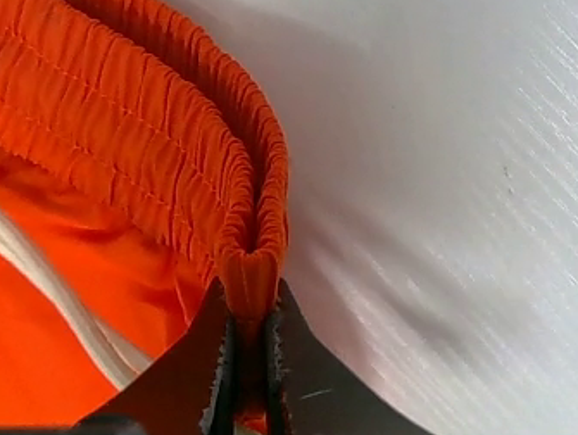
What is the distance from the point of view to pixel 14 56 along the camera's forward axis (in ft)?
0.607

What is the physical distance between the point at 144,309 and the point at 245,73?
0.073 metres

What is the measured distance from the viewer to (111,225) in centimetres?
19.0

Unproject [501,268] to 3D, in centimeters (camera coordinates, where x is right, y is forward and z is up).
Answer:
(5.8, 18.3, -1.4)

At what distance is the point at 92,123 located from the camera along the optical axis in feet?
0.594

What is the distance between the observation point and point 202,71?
0.178 metres

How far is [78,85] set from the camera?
18.1 centimetres

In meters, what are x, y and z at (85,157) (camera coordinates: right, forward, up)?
(-0.056, 0.184, 0.016)

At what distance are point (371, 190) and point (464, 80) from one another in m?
0.038

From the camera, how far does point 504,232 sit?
0.180 m

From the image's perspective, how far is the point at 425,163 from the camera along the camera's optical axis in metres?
0.182

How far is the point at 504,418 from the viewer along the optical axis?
19.4 centimetres

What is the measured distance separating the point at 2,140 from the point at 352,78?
0.101 metres

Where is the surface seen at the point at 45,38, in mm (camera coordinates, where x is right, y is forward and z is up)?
(-66, 182, 48)

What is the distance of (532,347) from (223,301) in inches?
3.93

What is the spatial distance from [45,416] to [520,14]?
0.185 metres

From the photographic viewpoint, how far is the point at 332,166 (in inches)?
7.56

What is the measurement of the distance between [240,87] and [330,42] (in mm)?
28
